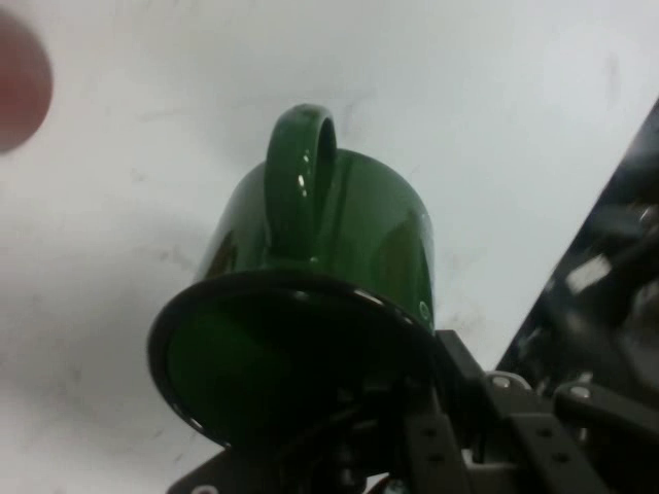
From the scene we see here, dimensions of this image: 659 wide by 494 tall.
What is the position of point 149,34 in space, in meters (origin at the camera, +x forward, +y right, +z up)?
(0.356, -0.102, 0.120)

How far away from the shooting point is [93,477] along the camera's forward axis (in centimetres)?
38.9

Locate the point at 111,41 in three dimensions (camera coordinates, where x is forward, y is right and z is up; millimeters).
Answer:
(356, -124, 116)

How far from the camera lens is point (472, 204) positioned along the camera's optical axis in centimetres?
37.6

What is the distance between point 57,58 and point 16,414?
21.3cm

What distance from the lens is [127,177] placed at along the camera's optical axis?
1.201ft

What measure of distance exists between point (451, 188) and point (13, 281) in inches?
10.44

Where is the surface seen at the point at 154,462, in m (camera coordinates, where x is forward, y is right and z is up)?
(0.389, -0.109, -0.134)

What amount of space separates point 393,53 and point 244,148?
4.08 inches

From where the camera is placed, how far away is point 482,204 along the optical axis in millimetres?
376

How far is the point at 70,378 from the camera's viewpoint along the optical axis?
14.96 inches

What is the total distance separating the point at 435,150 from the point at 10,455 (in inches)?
12.53

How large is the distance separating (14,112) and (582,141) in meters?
0.320

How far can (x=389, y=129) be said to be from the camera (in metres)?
0.370

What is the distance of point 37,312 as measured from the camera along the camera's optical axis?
374 mm

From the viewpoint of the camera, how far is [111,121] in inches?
14.22

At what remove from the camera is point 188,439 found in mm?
389

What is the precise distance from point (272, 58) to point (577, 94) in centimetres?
18.0
